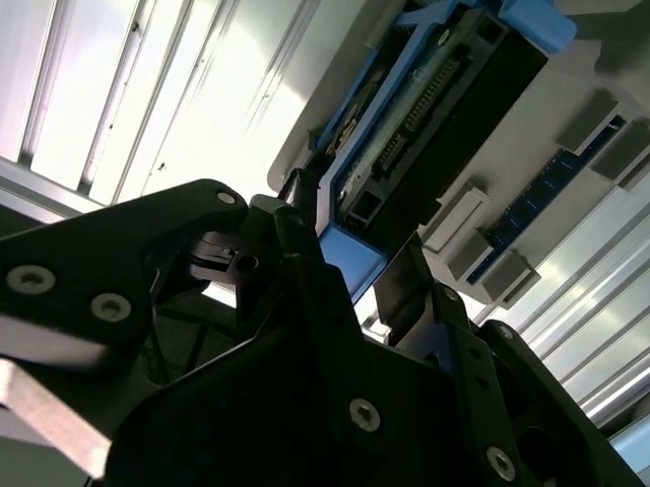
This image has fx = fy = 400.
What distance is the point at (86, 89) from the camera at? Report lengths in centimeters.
About 25 cm.

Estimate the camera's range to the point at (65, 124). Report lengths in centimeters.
About 26 cm.

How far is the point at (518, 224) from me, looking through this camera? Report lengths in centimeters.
About 27 cm.

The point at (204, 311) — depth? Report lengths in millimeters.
About 1301 mm.

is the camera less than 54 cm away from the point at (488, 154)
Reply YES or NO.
YES.

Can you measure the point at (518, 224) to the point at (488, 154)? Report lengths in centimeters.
About 5 cm.

